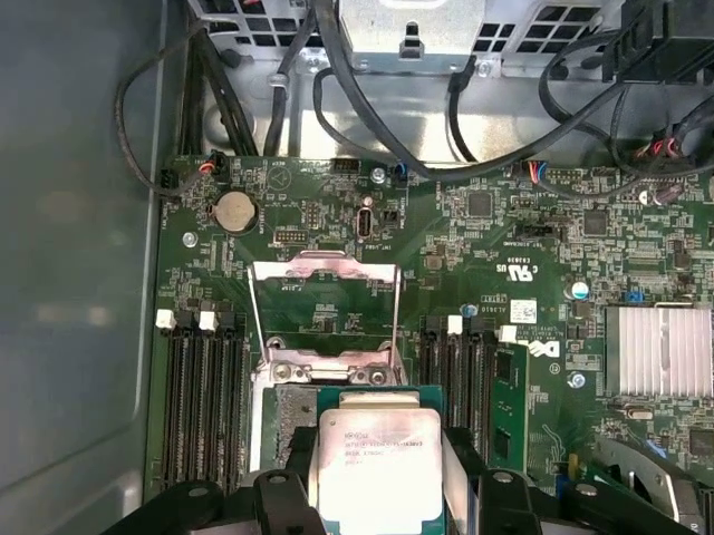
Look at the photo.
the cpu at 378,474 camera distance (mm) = 152
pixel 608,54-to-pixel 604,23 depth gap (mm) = 27
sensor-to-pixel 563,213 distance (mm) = 222
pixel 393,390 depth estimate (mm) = 163
